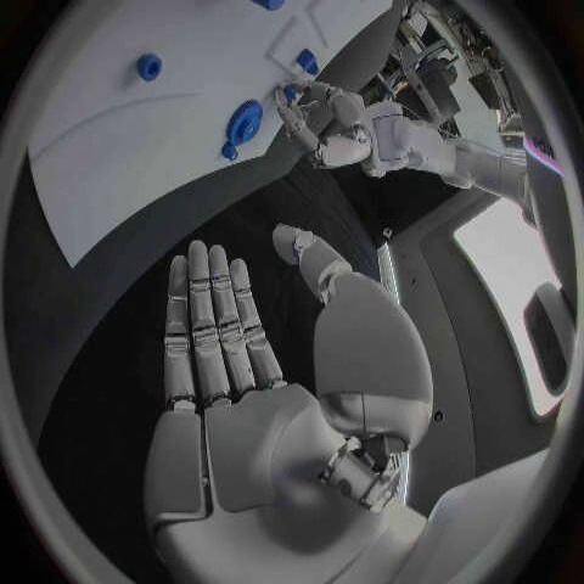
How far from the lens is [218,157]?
0.681ft

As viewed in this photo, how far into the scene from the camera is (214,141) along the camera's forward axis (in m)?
0.173

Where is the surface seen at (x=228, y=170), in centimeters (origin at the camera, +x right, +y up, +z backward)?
(-11.9, 19.2, -28.0)

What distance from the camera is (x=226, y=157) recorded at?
0.680ft

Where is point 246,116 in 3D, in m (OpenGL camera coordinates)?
(-0.055, 0.187, -0.166)

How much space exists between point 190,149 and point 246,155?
16.5 centimetres

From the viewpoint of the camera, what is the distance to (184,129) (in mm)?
115

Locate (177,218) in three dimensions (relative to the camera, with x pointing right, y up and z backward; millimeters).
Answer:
(-195, 103, -239)

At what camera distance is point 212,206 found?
337 millimetres

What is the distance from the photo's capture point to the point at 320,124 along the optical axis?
46.5 cm

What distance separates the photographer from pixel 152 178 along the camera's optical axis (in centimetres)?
12.5

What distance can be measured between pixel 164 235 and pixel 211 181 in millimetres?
115

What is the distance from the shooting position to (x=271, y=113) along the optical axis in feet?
0.728

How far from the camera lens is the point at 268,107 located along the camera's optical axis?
0.200 meters
